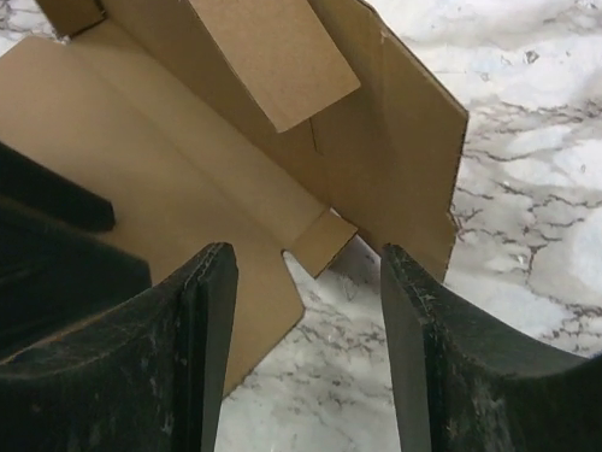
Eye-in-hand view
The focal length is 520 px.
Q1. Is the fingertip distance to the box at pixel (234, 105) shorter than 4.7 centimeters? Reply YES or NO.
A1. NO.

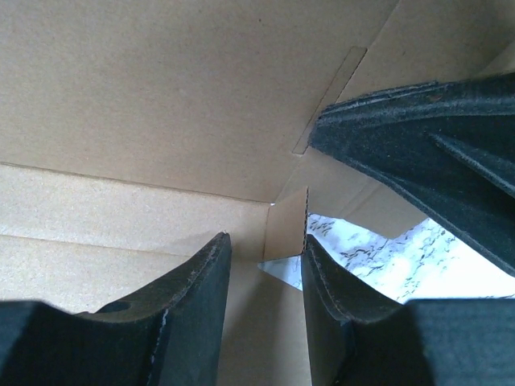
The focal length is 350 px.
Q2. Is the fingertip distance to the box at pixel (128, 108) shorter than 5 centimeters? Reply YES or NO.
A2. NO.

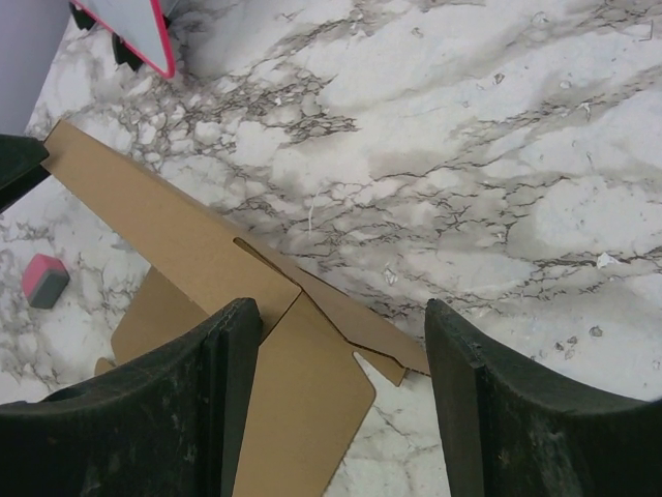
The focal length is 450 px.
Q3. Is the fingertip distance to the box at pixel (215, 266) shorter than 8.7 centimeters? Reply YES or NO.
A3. YES.

